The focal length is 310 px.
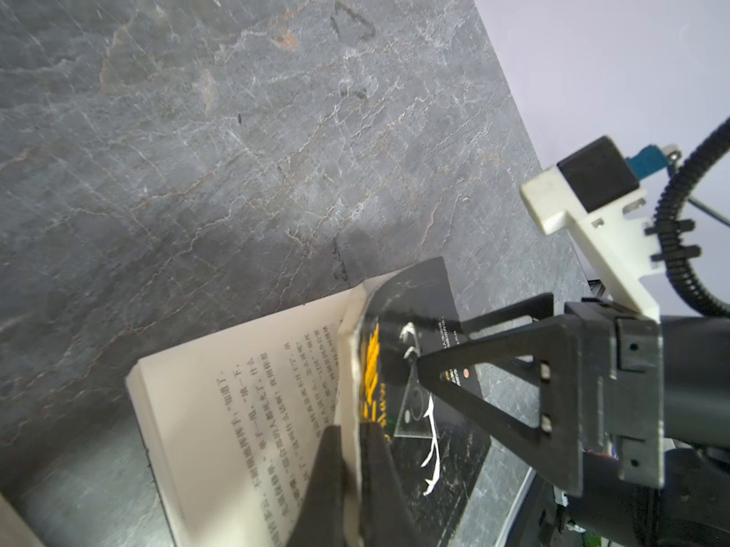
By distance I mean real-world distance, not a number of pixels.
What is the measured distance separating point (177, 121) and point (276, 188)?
64mm

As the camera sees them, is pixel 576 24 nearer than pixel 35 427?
No

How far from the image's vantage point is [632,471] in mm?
133

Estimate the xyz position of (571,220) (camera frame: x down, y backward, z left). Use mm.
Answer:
(-26, -168, -107)

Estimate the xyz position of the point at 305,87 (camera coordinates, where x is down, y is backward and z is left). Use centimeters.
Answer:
(-12.8, -22.1, 4.4)

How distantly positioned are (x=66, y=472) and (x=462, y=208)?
318mm

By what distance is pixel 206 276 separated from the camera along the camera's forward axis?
6.41 inches

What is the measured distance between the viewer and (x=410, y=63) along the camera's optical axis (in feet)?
0.973

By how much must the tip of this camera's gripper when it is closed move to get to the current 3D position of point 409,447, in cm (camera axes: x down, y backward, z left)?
(2.6, -5.1, -2.7)

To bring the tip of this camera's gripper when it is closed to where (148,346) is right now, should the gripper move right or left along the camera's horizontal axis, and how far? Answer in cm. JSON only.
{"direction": "left", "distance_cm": 9.8}

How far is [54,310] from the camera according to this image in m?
0.125

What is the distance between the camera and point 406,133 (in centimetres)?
27.8

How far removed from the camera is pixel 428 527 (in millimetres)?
143

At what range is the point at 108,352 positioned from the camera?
0.438ft

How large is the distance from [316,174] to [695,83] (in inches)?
17.26

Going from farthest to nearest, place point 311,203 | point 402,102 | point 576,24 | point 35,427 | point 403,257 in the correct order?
point 576,24, point 402,102, point 403,257, point 311,203, point 35,427

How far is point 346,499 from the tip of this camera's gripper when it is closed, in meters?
0.022

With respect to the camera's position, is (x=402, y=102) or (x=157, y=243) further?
(x=402, y=102)

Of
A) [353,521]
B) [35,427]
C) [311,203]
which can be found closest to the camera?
[353,521]

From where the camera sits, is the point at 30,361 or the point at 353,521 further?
the point at 30,361

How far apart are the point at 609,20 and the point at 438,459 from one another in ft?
1.585

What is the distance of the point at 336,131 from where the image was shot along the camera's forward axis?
231 millimetres

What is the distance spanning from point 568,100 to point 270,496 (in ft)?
1.654

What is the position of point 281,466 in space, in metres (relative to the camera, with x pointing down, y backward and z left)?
(0.064, -0.108, 0.030)

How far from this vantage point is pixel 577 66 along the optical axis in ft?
1.290

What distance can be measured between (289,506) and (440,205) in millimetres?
245

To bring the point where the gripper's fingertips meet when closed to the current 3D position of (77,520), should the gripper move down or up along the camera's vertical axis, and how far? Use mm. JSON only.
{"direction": "down", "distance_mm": 45}
